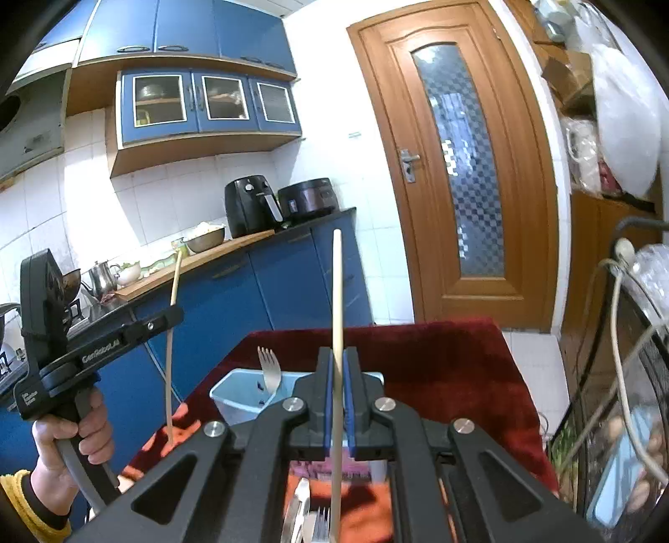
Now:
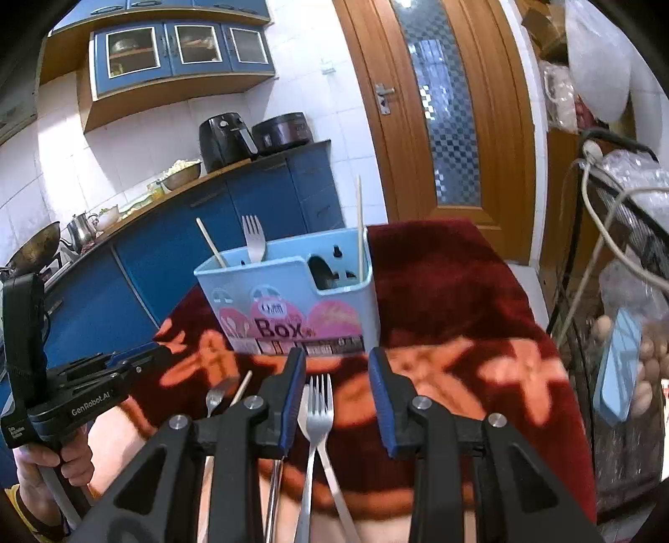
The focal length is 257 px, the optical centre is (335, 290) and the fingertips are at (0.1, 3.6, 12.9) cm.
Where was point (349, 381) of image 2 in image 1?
[354, 511]
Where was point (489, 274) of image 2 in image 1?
[507, 400]
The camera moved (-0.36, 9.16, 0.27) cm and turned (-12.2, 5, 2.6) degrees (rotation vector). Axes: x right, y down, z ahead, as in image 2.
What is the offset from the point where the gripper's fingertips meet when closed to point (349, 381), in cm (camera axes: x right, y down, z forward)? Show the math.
Same point in image 1: (354, 511)
Lens distortion: too large to triangulate
Depth ≈ 22.5 cm
Right of the camera ≈ 1.3 cm
Down from the camera ≈ 8.4 cm
From the fingertips = (right, down, depth) - fingertips = (1.3, 8.4, 22.5) - (0.1, 3.6, 12.9) = (1.2, 4.8, 9.6) cm
Between the fingers? no
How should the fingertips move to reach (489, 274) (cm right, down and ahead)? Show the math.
Same point in image 1: (507, 400)
Lens distortion: too large to triangulate
Depth ≈ 28.4 cm
Right of the camera ≈ 19.6 cm
Down from the camera ≈ -2.0 cm
From the fingertips = (right, down, depth) - fingertips = (19.6, -2.0, 28.4) - (0.1, 3.6, 12.9) = (19.5, -5.6, 15.5) cm
Between the fingers? no
